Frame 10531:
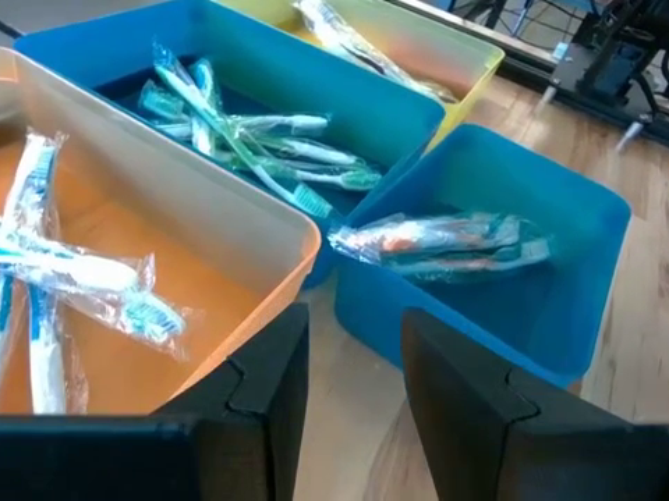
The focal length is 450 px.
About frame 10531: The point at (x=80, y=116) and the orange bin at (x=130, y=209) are 6 cm apart.
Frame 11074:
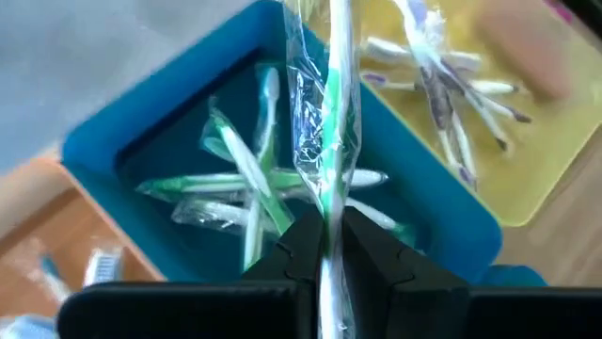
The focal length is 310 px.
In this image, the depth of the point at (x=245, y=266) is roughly 23 cm.
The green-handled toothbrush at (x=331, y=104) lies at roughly 10 cm from the camera.
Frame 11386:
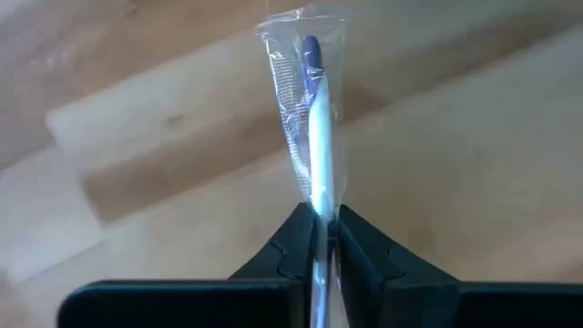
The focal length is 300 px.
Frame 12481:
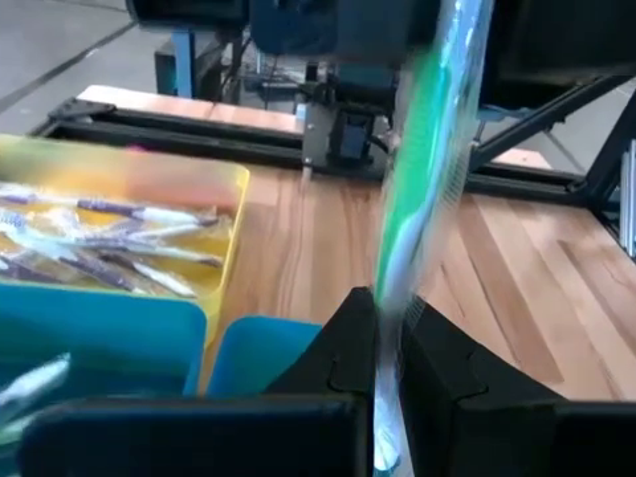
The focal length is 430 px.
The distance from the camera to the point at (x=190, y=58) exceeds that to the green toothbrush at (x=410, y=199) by 145 cm.
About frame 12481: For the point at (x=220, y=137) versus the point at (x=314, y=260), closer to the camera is the point at (x=314, y=260).
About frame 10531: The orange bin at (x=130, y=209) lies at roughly 28 cm from the camera.
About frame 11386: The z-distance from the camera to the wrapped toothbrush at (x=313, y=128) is 10 cm.
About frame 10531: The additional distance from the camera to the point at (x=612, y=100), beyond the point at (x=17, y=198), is 33 cm.
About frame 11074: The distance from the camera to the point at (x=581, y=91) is 29 cm.
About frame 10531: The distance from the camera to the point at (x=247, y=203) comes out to 23 cm.
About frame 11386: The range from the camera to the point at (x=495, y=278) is 13 cm.
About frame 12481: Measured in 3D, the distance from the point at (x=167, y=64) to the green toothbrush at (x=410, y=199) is 211 cm.
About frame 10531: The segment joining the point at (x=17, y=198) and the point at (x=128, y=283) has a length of 9 cm.
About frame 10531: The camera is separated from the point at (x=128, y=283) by 20 cm.
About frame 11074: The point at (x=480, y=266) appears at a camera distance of 21 cm.
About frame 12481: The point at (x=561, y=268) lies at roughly 48 cm from the camera.
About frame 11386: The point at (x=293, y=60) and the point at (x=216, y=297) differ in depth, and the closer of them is the point at (x=216, y=297).
